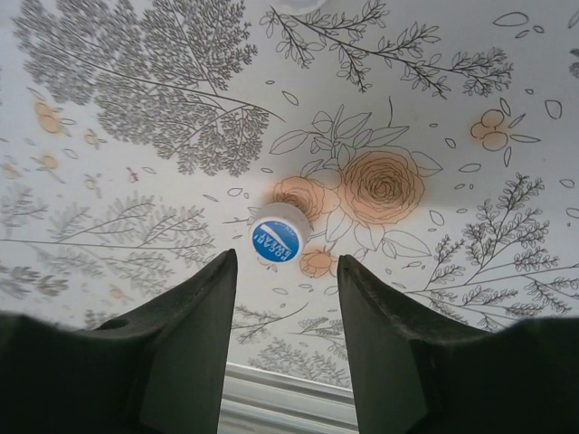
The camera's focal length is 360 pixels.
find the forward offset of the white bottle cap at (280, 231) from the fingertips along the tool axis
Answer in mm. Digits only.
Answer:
26
